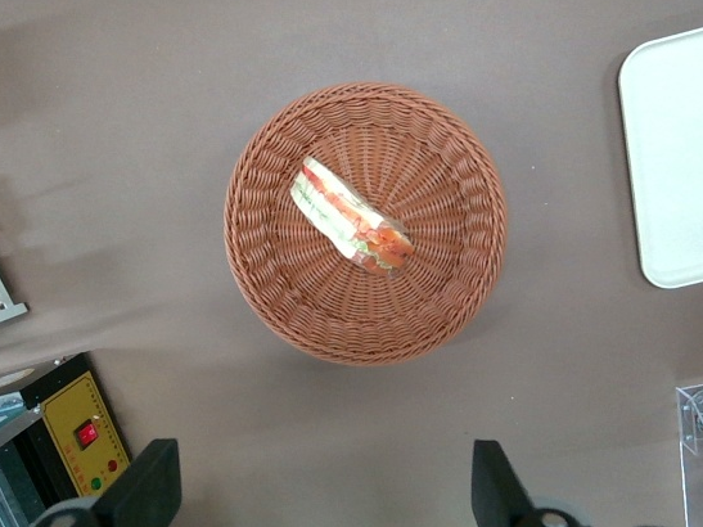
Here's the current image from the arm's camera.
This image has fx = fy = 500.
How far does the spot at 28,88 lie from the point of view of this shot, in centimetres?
57.1 cm
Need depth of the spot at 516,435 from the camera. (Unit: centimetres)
60.9 cm
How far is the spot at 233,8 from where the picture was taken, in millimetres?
540 mm
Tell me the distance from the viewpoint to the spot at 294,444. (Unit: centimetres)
63.2 cm
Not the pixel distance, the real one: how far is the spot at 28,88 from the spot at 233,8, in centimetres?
24.6 cm
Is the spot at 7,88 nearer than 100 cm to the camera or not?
yep
